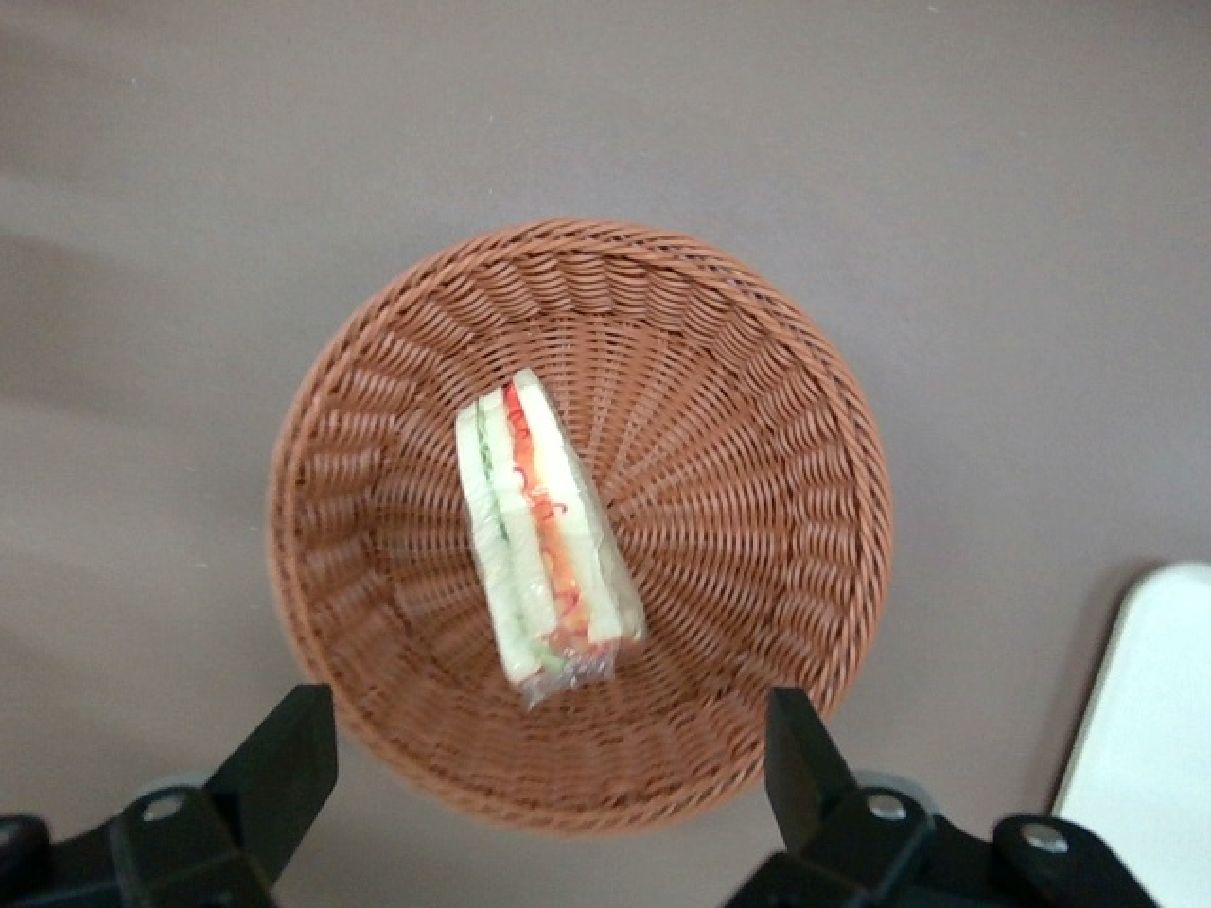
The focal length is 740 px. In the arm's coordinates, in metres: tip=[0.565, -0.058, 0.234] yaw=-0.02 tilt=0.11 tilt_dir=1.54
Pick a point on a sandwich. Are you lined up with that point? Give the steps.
Sandwich: pixel (545, 549)
Spot straight below the gripper: (577, 585)
Error right in the image ~ -0.012 m
Error up in the image ~ 0.012 m
Image right, in the arm's axes = (cos(yaw), sin(yaw)) = (cos(-0.02), sin(-0.02)) = (1.000, -0.020)
Image up, in the arm's axes = (-sin(yaw), cos(yaw)) = (0.020, 1.000)
Move = error right * image right + error up * image up = -0.012 * (1.000, -0.020) + 0.012 * (0.020, 1.000) = (-0.012, 0.012) m
Target = tip + move = (0.565, -0.058) + (-0.012, 0.012) = (0.553, -0.046) m
Distance to move = sqrt((-0.012)**2 + 0.012**2) = 0.017 m
Lined up (within 0.02 m)? 0.017 < 0.02, so yes
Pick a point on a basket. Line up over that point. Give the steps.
Basket: pixel (795, 492)
Spot straight below the gripper: (577, 585)
Error right in the image ~ 0.109 m
Error up in the image ~ 0.025 m
Image right, in the arm's axes = (cos(yaw), sin(yaw)) = (cos(-0.02), sin(-0.02)) = (1.000, -0.020)
Image up, in the arm's axes = (-sin(yaw), cos(yaw)) = (0.020, 1.000)
Move = error right * image right + error up * image up = 0.109 * (1.000, -0.020) + 0.025 * (0.020, 1.000) = (0.110, 0.023) m
Target = tip + move = (0.565, -0.058) + (0.110, 0.023) = (0.675, -0.035) m
Distance to move = sqrt(0.110**2 + 0.023**2) = 0.112 m
Already lined up (within 0.02 m)? 0.112 >= 0.02, so no
